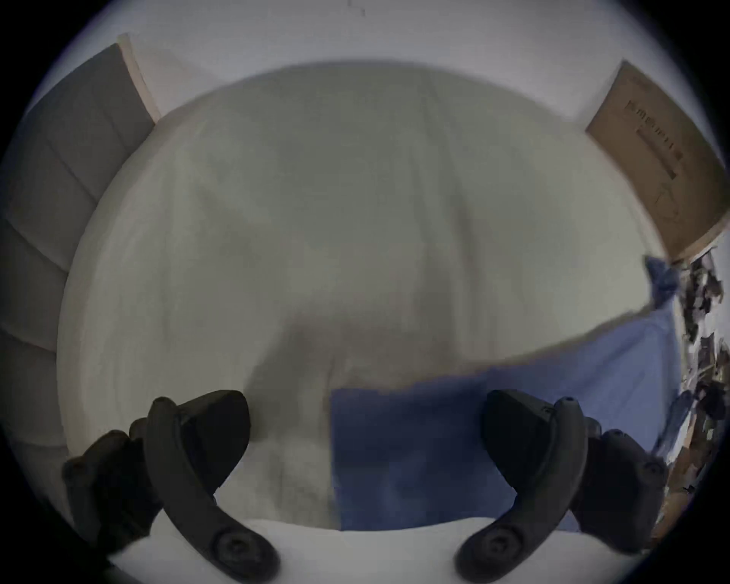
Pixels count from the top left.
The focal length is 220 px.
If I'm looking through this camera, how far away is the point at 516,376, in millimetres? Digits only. 88
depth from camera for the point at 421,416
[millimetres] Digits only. 84
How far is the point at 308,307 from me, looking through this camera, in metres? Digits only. 0.100
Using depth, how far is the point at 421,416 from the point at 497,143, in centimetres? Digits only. 25.1
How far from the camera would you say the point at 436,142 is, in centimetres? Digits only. 15.2
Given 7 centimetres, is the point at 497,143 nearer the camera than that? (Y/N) N
